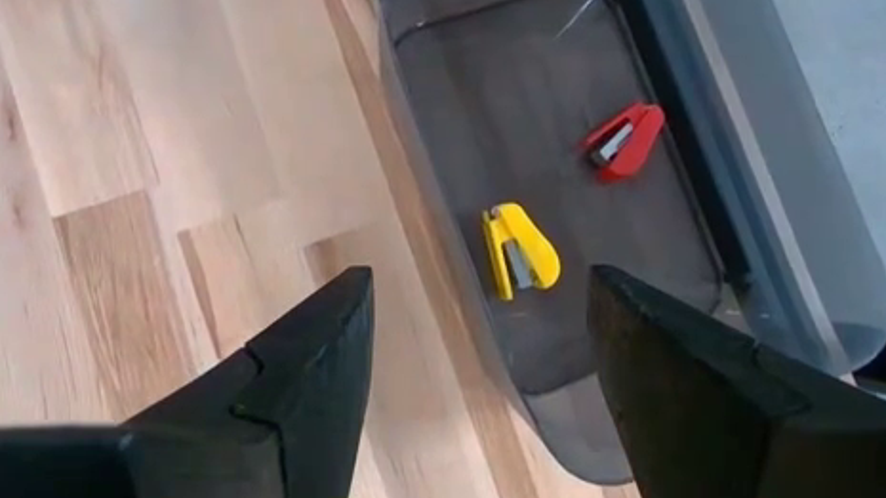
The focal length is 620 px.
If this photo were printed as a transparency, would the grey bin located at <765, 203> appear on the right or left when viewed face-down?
Left
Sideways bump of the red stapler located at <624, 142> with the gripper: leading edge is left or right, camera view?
Right
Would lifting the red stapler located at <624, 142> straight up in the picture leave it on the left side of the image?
No
